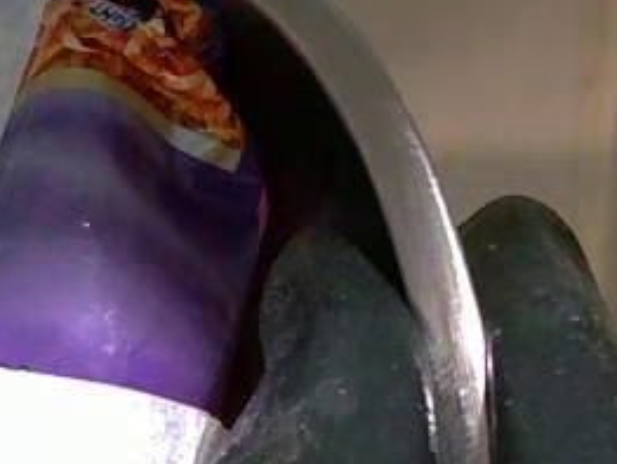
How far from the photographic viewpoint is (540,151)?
393 millimetres

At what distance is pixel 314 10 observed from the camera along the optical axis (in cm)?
10.1

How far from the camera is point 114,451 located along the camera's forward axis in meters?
0.10

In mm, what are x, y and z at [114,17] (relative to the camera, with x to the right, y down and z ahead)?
(-23, -26, 114)

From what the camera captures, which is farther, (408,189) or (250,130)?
(250,130)

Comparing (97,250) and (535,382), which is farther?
(97,250)

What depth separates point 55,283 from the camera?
100 millimetres

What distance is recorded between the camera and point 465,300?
7.2cm

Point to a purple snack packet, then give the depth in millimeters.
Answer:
[74,253], 101 millimeters

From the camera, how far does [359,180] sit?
3.45 inches

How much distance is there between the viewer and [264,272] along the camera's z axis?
0.371 feet

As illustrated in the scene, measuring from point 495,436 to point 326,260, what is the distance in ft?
0.09

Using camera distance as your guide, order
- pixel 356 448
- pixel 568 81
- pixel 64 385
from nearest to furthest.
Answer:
pixel 356 448 → pixel 64 385 → pixel 568 81

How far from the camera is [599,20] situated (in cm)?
35.4

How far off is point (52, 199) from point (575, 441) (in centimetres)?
6.6

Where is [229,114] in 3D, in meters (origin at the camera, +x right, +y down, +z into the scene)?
(-0.010, -0.014, 0.115)

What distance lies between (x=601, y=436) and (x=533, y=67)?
13.07 inches
